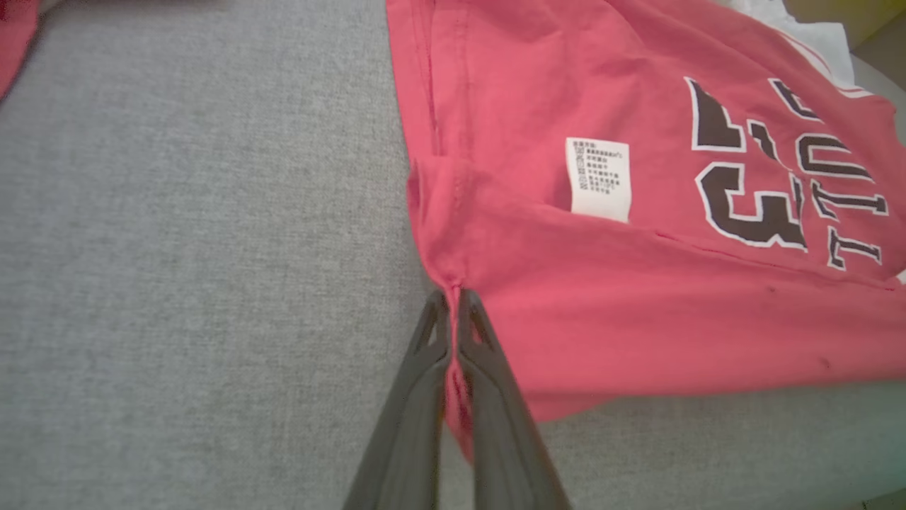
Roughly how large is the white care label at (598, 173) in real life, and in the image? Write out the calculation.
Real size: about 3.0 cm
Opposite edges: (596, 140), (601, 217)
Size in pixels = sqrt((601 - 596)^2 + (217 - 140)^2) = 77 px
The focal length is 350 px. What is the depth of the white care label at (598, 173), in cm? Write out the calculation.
Depth = focal length * real size / size in pixels = 350 * 3.0 / 77 = 13.6 cm
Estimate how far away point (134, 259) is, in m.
0.104
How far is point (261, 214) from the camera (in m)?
0.117
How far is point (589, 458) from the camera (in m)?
0.129
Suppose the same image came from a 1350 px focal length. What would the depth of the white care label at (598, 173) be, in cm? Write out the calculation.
Depth = focal length * real size / size in pixels = 1350 * 3.0 / 77 = 52.6 cm
